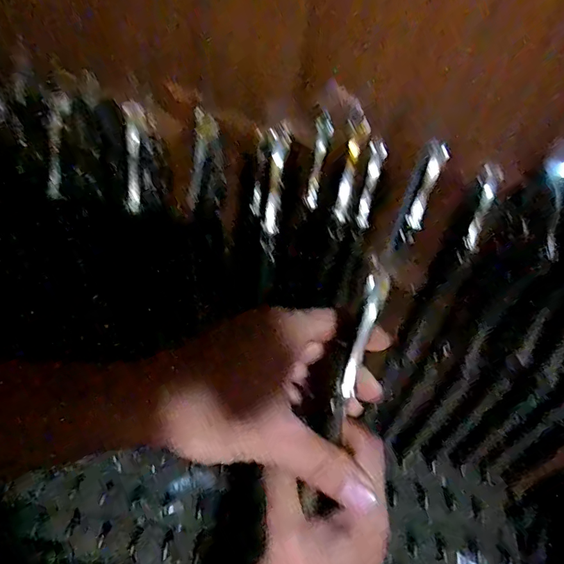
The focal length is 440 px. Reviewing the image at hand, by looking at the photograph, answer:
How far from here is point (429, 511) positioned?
650 mm

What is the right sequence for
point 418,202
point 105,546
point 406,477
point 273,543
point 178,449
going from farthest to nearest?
point 406,477 > point 105,546 > point 418,202 > point 273,543 > point 178,449

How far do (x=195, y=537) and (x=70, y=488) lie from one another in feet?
0.624

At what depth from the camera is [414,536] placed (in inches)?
25.13

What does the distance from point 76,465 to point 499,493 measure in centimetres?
62.1

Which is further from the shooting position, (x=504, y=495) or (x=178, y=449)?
(x=504, y=495)

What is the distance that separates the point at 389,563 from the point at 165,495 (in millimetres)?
337

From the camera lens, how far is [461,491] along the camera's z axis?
2.153 feet

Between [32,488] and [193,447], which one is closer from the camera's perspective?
[193,447]

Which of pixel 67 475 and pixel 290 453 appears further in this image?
pixel 67 475

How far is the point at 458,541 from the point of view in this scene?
2.068ft

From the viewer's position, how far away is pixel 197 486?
2.131 ft

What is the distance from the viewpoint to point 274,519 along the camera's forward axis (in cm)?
25.5

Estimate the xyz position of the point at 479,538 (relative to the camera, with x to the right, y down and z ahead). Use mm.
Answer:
(284, 368, 629)

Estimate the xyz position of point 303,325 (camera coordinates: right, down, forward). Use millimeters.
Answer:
(12, 25, 248)

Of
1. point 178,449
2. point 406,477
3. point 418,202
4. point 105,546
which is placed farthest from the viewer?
point 406,477

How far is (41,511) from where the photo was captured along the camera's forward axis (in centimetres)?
59.9

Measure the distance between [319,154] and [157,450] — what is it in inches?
21.20

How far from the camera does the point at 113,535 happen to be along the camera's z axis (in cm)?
60.4

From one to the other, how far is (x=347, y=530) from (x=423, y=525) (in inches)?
18.65

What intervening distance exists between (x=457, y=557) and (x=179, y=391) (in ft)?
1.979

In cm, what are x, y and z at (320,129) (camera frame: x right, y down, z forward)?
(2.9, -11.3, 32.2)

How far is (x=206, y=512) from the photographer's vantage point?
0.632m
